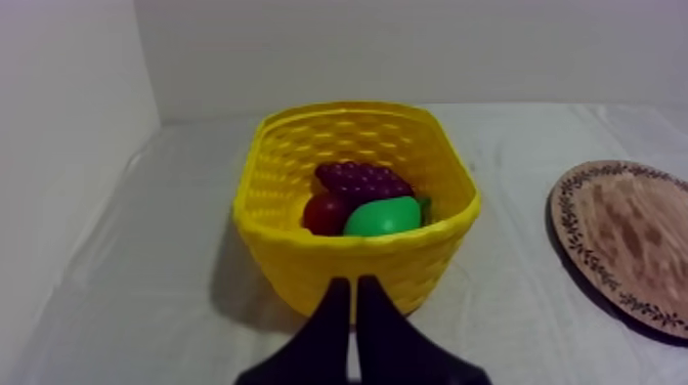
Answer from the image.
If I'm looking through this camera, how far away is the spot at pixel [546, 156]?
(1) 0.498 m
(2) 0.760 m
(1)
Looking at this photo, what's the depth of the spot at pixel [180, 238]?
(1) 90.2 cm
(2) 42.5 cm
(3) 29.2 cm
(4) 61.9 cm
(2)
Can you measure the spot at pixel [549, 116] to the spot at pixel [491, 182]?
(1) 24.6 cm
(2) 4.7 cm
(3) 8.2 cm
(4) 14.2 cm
(1)
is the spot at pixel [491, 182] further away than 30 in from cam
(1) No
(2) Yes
(1)
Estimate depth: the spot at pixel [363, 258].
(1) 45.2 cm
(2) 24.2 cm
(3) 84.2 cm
(2)
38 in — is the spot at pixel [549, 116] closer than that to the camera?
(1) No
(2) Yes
(2)
